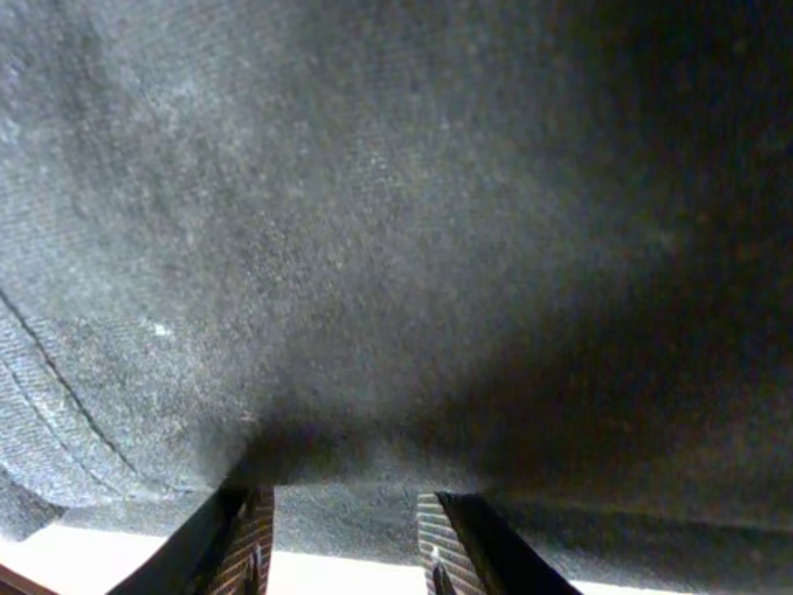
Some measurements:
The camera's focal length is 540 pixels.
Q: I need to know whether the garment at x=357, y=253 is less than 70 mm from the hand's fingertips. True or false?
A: true
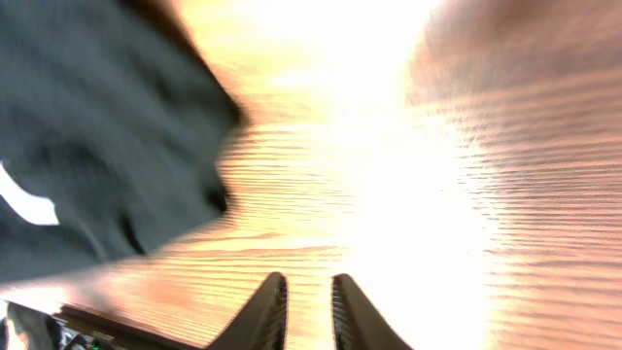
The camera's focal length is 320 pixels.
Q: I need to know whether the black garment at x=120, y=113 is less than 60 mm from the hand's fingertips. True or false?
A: false
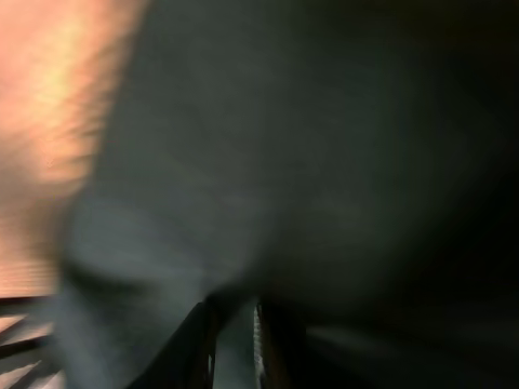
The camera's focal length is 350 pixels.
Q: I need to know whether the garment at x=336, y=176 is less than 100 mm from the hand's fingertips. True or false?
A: true
